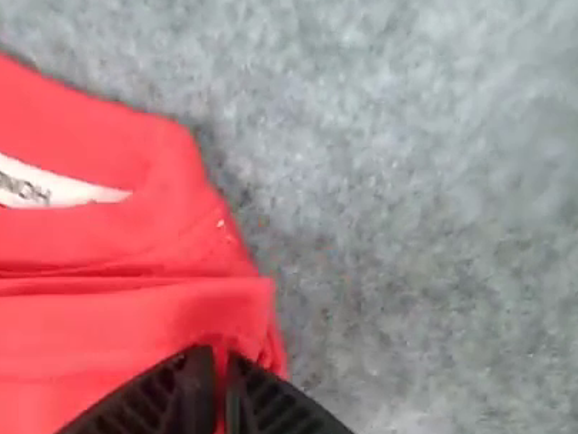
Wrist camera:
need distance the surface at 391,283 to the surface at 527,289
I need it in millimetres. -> 32 millimetres
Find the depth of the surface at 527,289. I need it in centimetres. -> Depth: 15.7 centimetres.
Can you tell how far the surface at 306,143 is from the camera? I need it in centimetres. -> Its depth is about 14.4 centimetres.
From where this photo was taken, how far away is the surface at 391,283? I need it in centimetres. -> That's 15.4 centimetres.
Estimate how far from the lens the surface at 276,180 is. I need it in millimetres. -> Approximately 145 millimetres.
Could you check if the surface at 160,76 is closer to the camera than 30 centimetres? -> yes
